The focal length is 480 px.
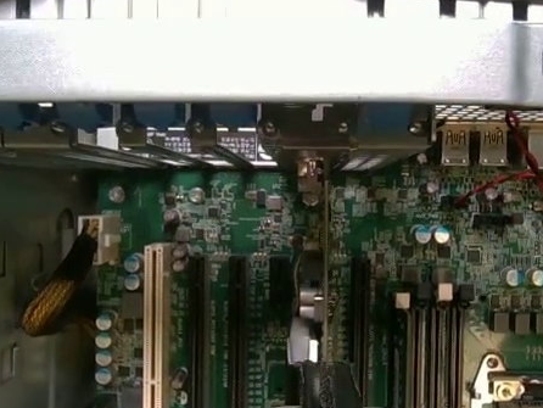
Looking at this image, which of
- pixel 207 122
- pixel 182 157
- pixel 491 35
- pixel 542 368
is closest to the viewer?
pixel 491 35

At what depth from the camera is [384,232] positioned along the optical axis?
24.4cm

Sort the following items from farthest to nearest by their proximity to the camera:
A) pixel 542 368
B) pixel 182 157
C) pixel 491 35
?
1. pixel 542 368
2. pixel 182 157
3. pixel 491 35

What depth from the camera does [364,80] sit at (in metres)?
0.093

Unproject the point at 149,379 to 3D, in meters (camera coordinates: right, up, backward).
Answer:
(-0.060, -0.087, -0.239)

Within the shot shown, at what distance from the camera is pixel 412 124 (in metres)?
0.133

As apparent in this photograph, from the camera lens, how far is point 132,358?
253mm

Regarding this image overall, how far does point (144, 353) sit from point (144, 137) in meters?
0.139

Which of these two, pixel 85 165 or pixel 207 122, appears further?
pixel 85 165

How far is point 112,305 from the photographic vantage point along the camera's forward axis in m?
0.253

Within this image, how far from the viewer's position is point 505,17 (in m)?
0.257

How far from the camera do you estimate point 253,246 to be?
24.9 cm

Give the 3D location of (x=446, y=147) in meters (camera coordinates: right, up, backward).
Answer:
(0.083, 0.027, -0.225)

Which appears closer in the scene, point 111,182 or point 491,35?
point 491,35

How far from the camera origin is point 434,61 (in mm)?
92

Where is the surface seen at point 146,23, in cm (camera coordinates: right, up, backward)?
(-2.5, 3.6, -9.6)

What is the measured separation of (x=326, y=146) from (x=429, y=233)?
0.393 ft

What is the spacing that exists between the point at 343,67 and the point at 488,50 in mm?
29

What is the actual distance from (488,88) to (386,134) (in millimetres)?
43

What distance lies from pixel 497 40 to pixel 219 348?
0.205m

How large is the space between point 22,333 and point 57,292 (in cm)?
3.6

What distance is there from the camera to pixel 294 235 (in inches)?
9.70

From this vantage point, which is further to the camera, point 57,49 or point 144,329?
point 144,329
